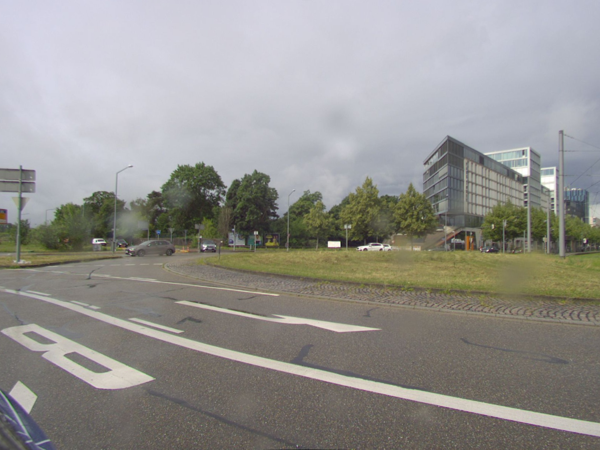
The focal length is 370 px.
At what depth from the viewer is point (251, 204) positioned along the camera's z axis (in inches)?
2884

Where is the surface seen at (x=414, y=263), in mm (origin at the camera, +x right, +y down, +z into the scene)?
(5837, 1914, 18924)

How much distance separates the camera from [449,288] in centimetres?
939

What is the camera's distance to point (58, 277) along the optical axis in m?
14.8

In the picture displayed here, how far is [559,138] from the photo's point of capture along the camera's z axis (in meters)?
24.6

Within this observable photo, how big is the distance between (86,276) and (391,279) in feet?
38.9

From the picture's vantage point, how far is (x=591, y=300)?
7.82 metres

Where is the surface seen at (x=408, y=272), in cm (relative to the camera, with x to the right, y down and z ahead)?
(398, 170, 1361)

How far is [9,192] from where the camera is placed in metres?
19.7

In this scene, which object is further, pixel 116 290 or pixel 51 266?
pixel 51 266

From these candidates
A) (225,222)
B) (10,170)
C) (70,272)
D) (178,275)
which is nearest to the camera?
(178,275)

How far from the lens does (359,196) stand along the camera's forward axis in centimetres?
6729

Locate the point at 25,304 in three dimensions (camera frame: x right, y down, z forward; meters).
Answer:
(-6.17, 1.74, 8.57)

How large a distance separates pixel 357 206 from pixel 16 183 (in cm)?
5276

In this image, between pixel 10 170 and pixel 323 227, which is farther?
pixel 323 227

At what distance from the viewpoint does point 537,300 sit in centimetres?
819

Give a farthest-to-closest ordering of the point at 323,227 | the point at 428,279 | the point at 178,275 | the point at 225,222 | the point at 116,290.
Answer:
the point at 225,222 → the point at 323,227 → the point at 178,275 → the point at 428,279 → the point at 116,290

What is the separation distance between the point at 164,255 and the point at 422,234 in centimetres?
4743

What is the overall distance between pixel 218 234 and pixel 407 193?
39.2m

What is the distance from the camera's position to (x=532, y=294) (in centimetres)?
844

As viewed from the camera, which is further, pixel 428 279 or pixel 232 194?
pixel 232 194

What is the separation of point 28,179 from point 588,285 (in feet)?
80.5

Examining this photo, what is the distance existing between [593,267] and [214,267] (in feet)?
58.5
